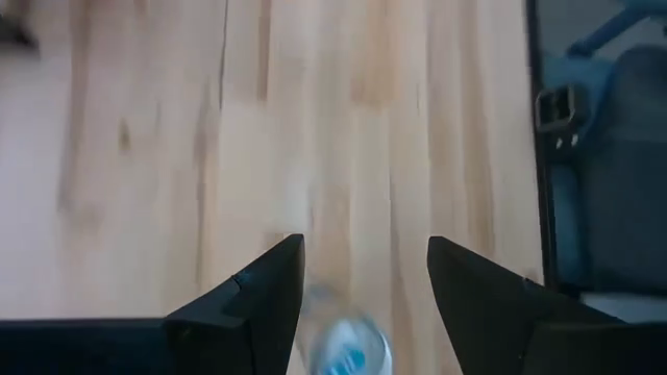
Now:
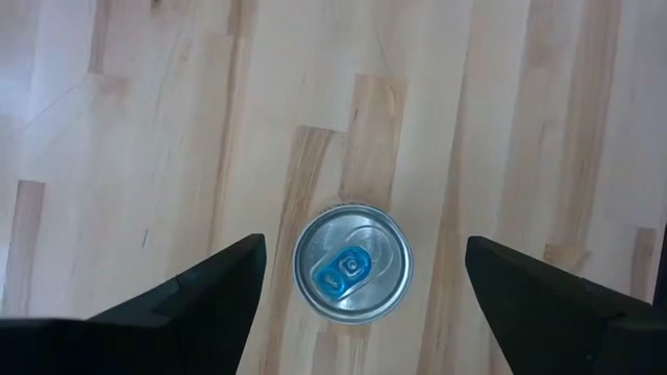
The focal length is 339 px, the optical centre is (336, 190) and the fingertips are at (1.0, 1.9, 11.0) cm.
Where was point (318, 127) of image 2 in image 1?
[282, 232]
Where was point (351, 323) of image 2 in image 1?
out of view
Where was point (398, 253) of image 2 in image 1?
[379, 342]
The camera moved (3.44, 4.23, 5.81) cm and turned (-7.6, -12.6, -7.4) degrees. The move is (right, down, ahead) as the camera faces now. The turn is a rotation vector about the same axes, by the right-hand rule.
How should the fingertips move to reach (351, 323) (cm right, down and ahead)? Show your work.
Same point in image 1: out of view, so can't triangulate
Depth by eye ≈ 14.3 cm
Right of the camera = (x - centre x) * depth / focal length = (351 - 336) * 14.3 / 339 = 0.6 cm
Down from the camera = (y - centre y) * depth / focal length = (323 - 190) * 14.3 / 339 = 5.6 cm
From the fingertips = (right, down, depth) - fingertips = (0.6, 5.6, 14.3) - (1.0, 1.9, 11.0) = (-0.4, 3.7, 3.3) cm
Between the fingers? no
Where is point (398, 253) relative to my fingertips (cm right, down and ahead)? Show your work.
Same point in image 1: (379, 342)
Lens distortion: small
Without the rotation = (379, 342) rotated by (7.6, 12.6, 7.4) degrees = (436, 305)
Parallax in y = 305 - 253 = 52 px
Pixels from centre = 305 - 190 = 115 px
Depth = (focal length * move down - pixels from centre * move ahead) / parallax = (339 * 4.23 - 115 * 5.81) / 52 = (1433.97 - 668.15) / 52 = 765.82 / 52 = 14.7 cm
Right of the camera = (x - centre x) * depth / focal length = (398 - 336) * 14.7 / 339 = 2.7 cm
Down from the camera = (y - centre y) * depth / focal length = (253 - 190) * 14.7 / 339 = 2.7 cm
From the fingertips = (right, down, depth) - fingertips = (2.7, 2.7, 14.7) - (1.0, 1.9, 11.0) = (1.7, 0.8, 3.7) cm
Between the fingers? no
